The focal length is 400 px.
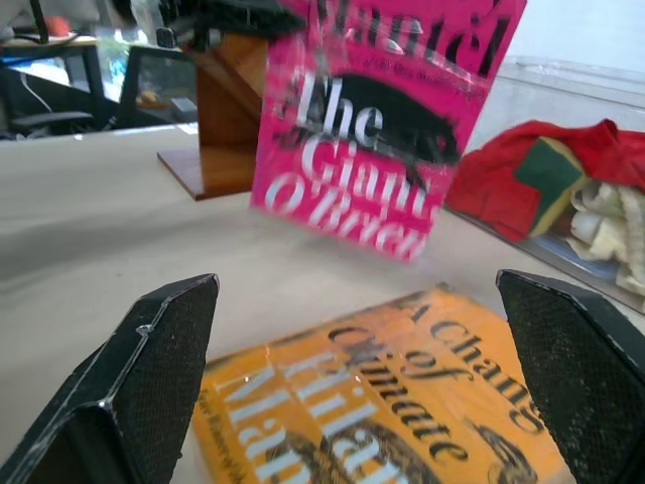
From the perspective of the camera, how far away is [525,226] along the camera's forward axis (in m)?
0.44

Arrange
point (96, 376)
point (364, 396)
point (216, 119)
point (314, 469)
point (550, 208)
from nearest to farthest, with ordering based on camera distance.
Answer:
1. point (96, 376)
2. point (314, 469)
3. point (364, 396)
4. point (550, 208)
5. point (216, 119)

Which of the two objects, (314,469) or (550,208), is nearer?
(314,469)

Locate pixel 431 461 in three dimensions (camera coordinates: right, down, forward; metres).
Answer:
(0.060, 0.115, 0.207)

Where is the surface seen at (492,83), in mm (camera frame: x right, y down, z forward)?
(110, -101, 248)

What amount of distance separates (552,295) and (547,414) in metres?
0.02

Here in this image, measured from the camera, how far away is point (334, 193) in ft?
1.03

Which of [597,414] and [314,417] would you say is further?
[314,417]

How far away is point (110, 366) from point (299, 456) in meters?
0.17

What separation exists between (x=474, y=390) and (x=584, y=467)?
0.20 metres

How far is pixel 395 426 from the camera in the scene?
8.81 inches

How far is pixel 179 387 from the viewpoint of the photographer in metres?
0.08

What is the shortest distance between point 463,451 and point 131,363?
0.21 meters

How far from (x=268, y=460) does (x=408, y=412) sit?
8.5 cm

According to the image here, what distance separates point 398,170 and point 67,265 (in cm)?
30.5

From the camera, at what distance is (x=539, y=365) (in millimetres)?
82

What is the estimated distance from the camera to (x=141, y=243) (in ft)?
1.31

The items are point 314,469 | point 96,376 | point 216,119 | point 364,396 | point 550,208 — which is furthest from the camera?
point 216,119

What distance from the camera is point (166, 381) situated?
7.2 centimetres

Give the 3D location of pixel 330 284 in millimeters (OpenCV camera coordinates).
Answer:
(11, 38, 362)

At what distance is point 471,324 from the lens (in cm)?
30.1

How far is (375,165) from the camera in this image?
291mm
